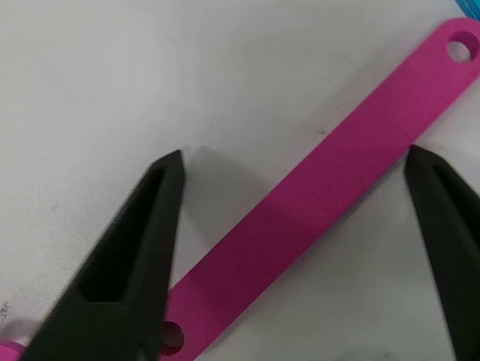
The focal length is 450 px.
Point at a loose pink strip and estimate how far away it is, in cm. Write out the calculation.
Location: (326, 190)
Endpoints: (293, 168), (341, 217)
Size in pixels = √((341 − 293)² + (217 − 168)²) = 69 px
True size ≈ 1.8 cm
Depth = focal length × true size / size in pixels = 450 × 1.8 / 69 = 11.7 cm
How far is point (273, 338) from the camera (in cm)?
12.2
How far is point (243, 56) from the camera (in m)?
0.127
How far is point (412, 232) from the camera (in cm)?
12.2
